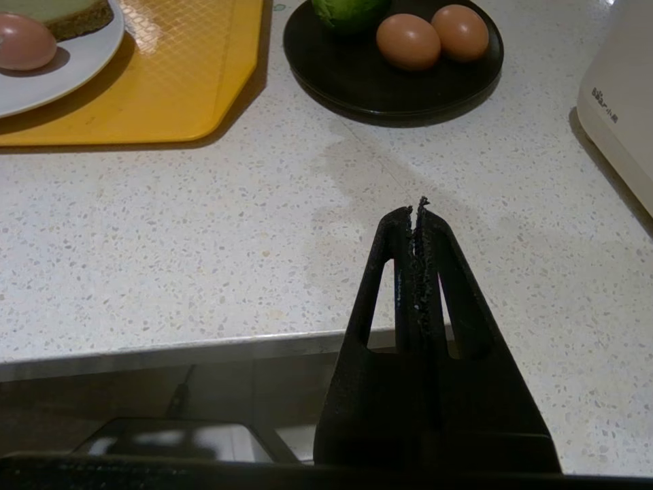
- estimated depth of point (243, 169) (m): 0.358
- estimated depth of point (113, 35) (m): 0.422
- estimated depth of point (626, 89) (m): 0.296
